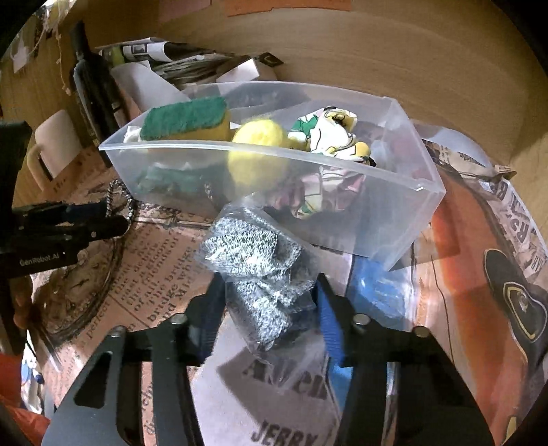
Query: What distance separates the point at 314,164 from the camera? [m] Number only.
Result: 0.093
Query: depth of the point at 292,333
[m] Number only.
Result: 0.104
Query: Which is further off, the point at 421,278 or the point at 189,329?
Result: point at 421,278
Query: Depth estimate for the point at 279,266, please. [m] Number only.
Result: 0.095
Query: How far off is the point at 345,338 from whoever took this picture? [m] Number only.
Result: 0.065
